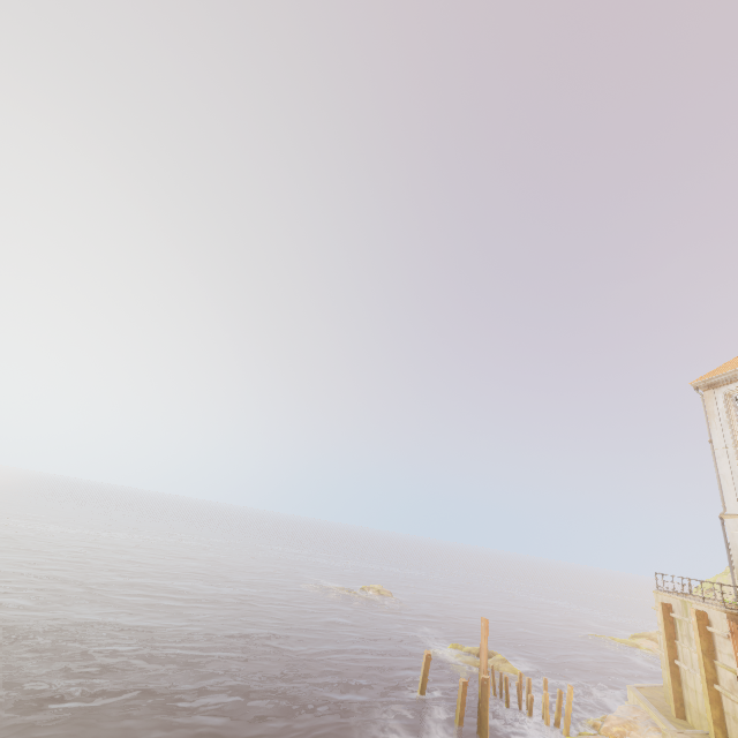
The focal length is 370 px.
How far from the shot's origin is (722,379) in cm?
2338

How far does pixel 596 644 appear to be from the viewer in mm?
49656

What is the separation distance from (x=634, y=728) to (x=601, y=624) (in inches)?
2490

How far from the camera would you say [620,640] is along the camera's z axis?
4872cm

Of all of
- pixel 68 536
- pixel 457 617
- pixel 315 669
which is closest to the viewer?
pixel 315 669

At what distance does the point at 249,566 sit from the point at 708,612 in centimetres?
6352

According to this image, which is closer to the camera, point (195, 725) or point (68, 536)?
point (195, 725)

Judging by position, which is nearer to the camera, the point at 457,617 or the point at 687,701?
the point at 687,701

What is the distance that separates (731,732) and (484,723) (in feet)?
32.9

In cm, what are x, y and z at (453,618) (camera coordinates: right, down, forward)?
(1159, 3415, 5047)

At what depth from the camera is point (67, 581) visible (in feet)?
120

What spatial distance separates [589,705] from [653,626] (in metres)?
69.1

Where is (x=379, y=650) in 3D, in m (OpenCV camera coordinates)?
(0.95, 24.55, 32.12)

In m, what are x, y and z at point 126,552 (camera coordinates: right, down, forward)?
(-37.50, 28.41, 57.00)

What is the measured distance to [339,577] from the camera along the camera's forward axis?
69625mm

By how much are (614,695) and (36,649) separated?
42.7 m

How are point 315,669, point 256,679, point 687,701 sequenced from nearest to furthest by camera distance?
point 687,701 < point 256,679 < point 315,669

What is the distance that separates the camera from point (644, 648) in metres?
46.3

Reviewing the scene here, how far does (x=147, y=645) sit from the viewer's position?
2512cm

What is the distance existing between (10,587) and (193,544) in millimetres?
51334

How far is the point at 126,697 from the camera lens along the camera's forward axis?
18609 mm

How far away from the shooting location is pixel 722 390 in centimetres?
2338

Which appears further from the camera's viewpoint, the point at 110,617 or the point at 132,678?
the point at 110,617
